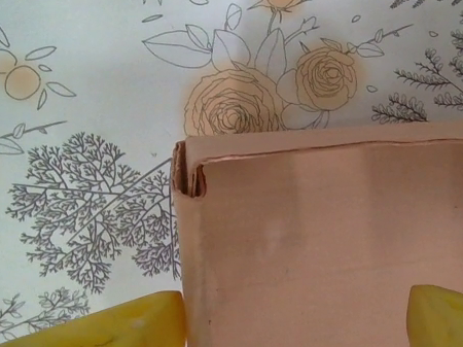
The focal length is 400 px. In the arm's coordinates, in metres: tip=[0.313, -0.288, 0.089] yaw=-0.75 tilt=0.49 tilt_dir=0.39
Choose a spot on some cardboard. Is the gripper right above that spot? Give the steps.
Cardboard: at (310, 229)
Going straight down, the gripper lands at: (262, 254)
Offset right in the image ~ 0.017 m
Offset up in the image ~ 0.009 m
Image right, in the arm's axes = (cos(yaw), sin(yaw)) = (cos(-0.75), sin(-0.75)) = (0.732, -0.682)
Image up, in the arm's axes = (-sin(yaw), cos(yaw)) = (0.682, 0.732)
Move = offset right * image right + offset up * image up = 0.017 * (0.732, -0.682) + 0.009 * (0.682, 0.732) = (0.019, -0.005) m
New position = tip + move = (0.313, -0.288) + (0.019, -0.005) = (0.332, -0.293) m
Length of the move = sqrt(0.019**2 + (-0.005)**2) = 0.01965 m
Lined up (within 0.02 m)? 0.01965 < 0.02, so yes
